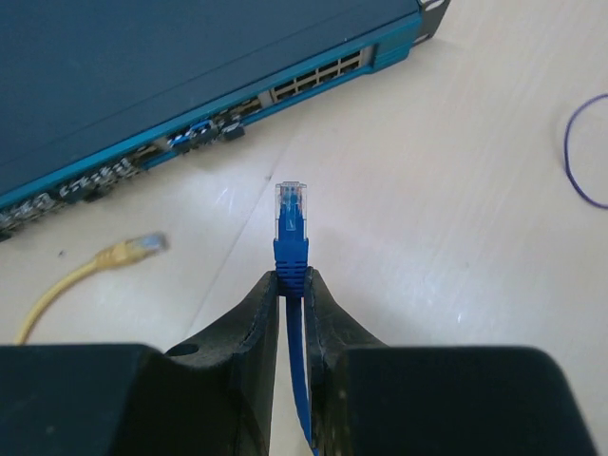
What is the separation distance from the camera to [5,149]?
0.686 ft

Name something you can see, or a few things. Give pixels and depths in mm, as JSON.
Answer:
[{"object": "switch port", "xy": [319, 74], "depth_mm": 221}, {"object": "blue plug", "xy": [291, 217], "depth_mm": 138}, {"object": "teal box", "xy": [142, 57], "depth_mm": 209}]

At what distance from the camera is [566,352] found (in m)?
0.221

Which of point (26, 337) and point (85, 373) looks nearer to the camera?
point (85, 373)

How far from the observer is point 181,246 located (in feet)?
0.792

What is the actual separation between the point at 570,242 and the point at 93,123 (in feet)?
0.946

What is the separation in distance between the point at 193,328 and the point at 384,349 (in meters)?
0.223

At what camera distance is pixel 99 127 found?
0.677 ft

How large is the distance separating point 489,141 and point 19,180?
0.914 ft

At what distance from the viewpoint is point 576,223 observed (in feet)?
0.747

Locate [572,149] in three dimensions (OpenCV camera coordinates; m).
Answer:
(0.166, -0.051, 0.232)

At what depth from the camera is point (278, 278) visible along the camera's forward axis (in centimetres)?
13.9

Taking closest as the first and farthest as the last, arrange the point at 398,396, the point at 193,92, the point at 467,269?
the point at 398,396 → the point at 193,92 → the point at 467,269

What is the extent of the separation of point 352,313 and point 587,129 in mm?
186

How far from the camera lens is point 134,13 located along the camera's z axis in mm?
212

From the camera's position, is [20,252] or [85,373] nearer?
[85,373]

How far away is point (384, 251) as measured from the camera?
0.768 ft

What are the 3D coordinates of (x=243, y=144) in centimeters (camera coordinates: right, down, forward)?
(-4.1, -5.6, 24.5)
